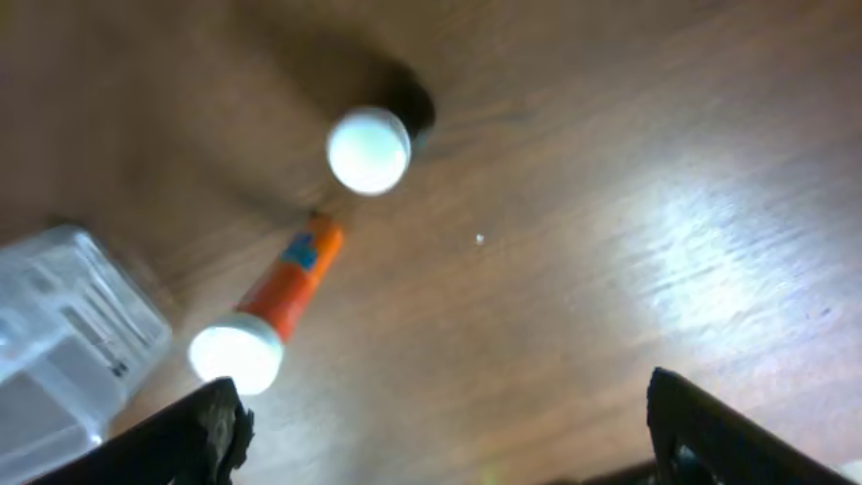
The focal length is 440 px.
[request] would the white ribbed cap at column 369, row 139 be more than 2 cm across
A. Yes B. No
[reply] A
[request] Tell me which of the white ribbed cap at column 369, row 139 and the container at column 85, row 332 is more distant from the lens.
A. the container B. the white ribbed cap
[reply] A
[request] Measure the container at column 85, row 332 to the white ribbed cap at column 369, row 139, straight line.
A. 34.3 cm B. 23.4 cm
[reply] B
